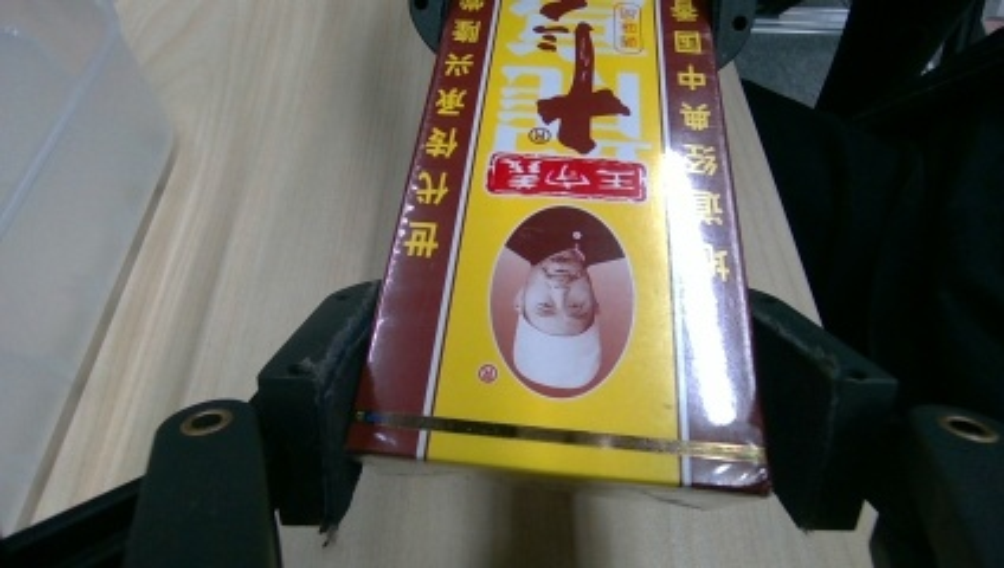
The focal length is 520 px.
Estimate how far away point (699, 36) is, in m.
0.10
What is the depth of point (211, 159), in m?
0.20
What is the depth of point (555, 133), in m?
0.09
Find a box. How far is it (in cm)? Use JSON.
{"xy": [560, 368], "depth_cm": 7.1}
